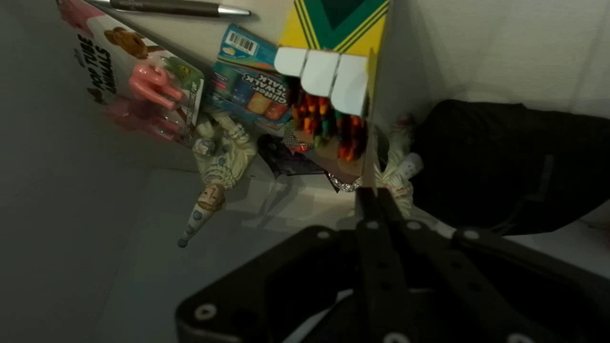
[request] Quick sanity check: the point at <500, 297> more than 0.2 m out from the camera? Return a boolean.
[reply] false
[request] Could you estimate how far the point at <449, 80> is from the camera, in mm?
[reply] 323 mm
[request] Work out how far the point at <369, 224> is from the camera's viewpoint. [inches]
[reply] 5.0 in
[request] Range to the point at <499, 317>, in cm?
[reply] 7.5 cm
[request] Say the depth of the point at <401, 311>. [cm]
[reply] 7.7 cm
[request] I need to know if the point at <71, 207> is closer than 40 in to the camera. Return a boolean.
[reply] true
